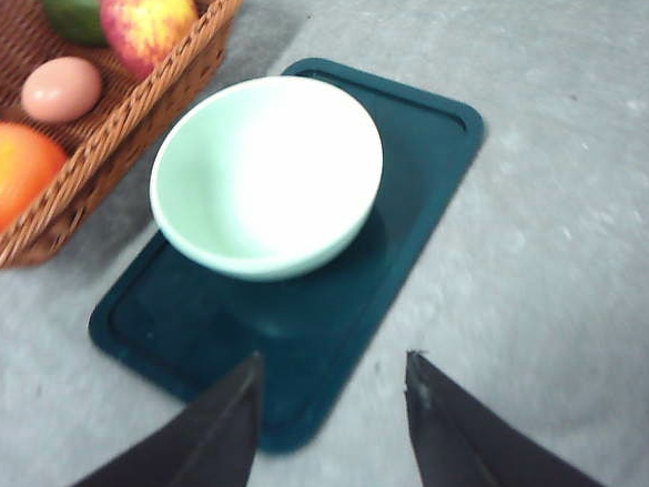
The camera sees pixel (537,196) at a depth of 325 mm.
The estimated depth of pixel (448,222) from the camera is 325 mm.
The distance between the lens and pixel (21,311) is 336 mm.
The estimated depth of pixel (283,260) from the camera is 260 mm.
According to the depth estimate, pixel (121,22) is 350 mm from the camera.
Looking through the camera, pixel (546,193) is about 325 mm away.
